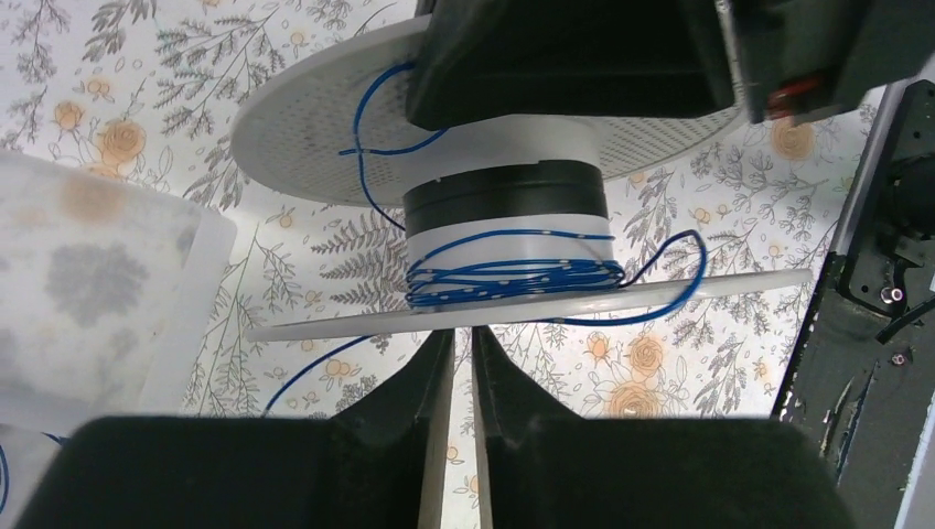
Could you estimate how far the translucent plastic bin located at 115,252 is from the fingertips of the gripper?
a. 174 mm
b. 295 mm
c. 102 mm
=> b
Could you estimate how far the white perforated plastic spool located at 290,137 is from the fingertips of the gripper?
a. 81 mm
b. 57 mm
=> a
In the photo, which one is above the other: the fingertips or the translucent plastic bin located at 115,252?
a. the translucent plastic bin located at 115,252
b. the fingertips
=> a
